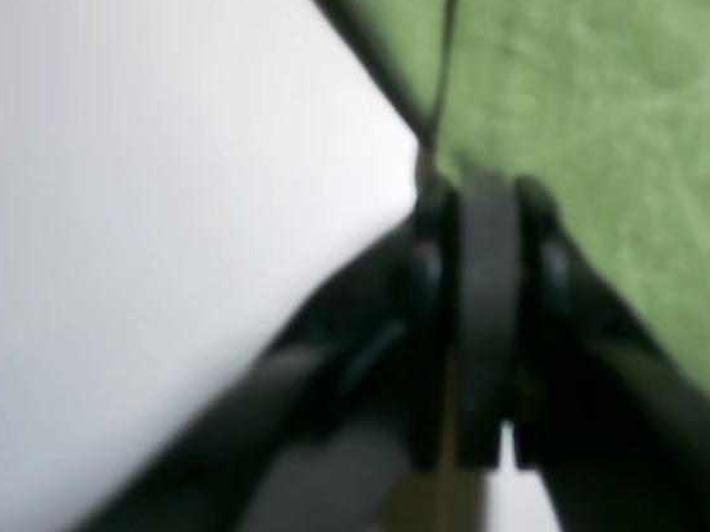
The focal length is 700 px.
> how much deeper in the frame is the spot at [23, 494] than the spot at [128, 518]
1.7 inches.
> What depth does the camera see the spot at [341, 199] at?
4.7 inches.
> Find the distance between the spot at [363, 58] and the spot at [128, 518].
3.3 inches.
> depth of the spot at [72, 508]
4.2 inches.
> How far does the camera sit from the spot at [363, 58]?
4.8 inches.
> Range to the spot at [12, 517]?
4.2 inches.
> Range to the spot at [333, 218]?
4.7 inches.
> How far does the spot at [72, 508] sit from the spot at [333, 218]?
2.3 inches.
